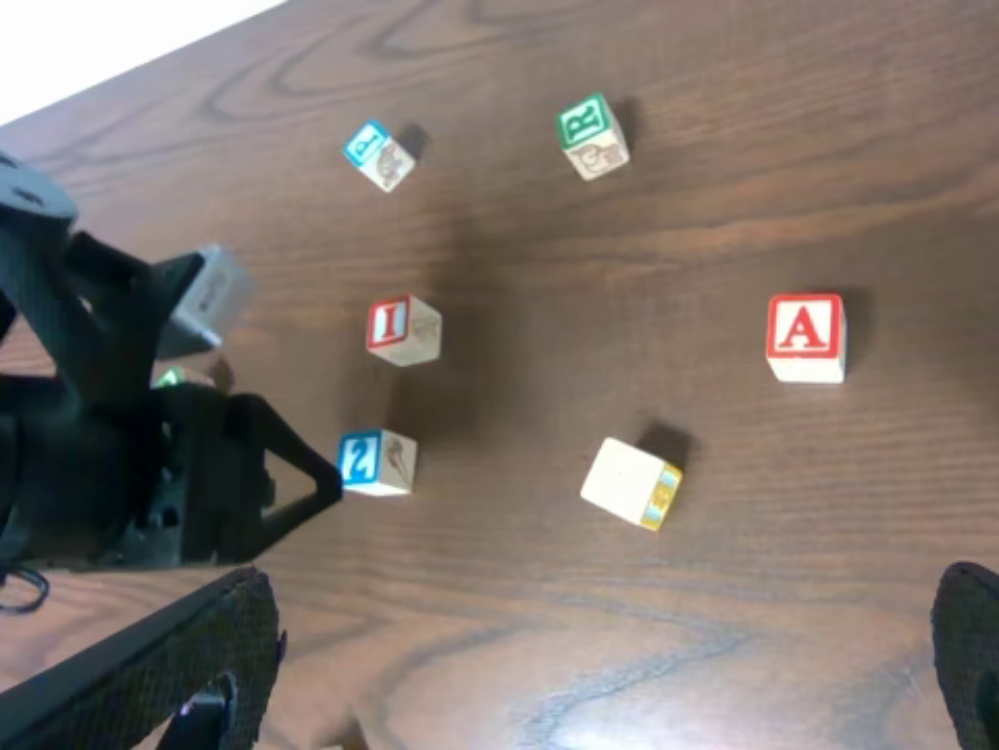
left or right the cube at pixel (631, 482)	Right
end effector to the cube at pixel (631, 482) axial	0.179 meters
